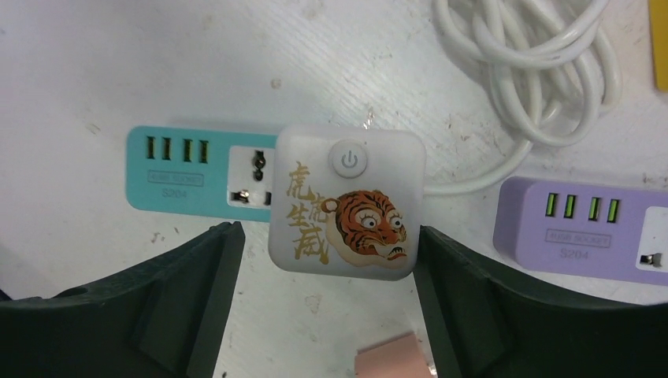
From the tips of the fingers, how far forward along the approach axis is the purple power strip? -> ~1.6 centimeters.
Estimate how far the purple power strip sits to the left or right of the gripper tips. -> Right: 13.1 centimeters.
